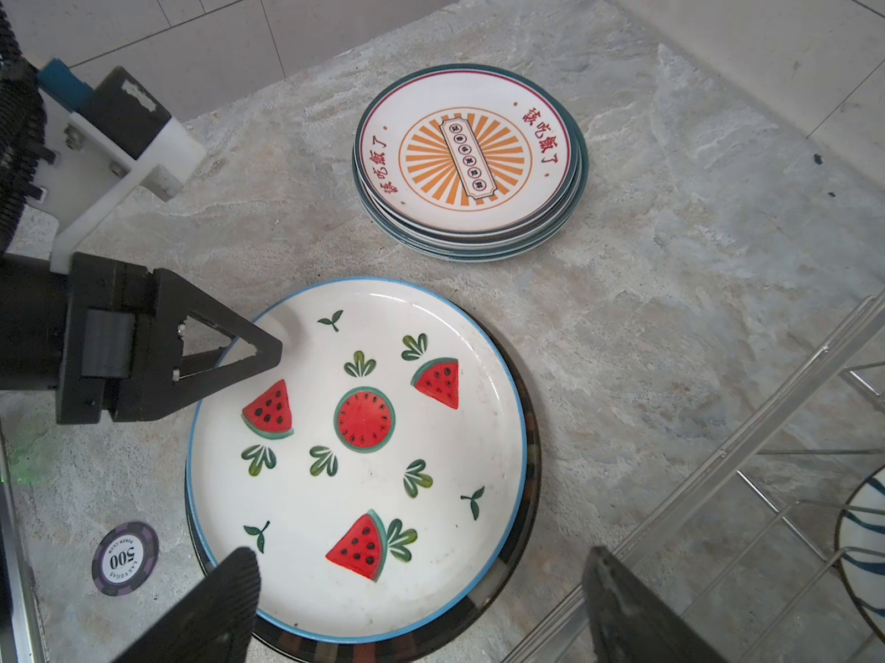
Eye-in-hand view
Where is the fruit-patterned plate located at (358,463) left-right relative to the gripper fingers, and how far, in m? Count right as positive.
-0.032

What's the approach distance from the fingertips to the fruit-patterned plate located at (358,463), in m?
0.128

